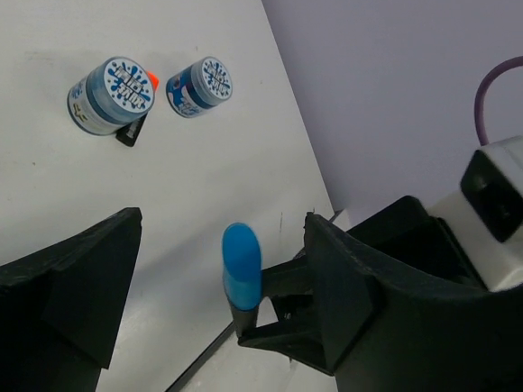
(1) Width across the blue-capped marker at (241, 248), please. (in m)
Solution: Just about 0.015 metres.
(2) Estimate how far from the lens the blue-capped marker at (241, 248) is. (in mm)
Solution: The depth is 145 millimetres.
